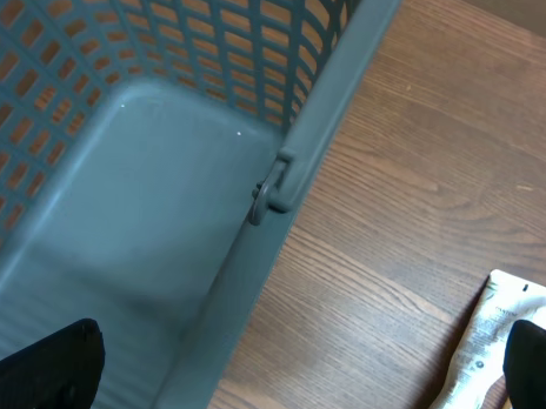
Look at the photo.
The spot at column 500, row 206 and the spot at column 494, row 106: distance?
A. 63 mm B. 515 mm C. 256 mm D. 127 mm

D.

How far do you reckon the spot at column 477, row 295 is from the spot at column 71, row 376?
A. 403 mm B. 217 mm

A.

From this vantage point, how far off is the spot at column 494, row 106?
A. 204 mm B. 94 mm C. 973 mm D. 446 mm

D.

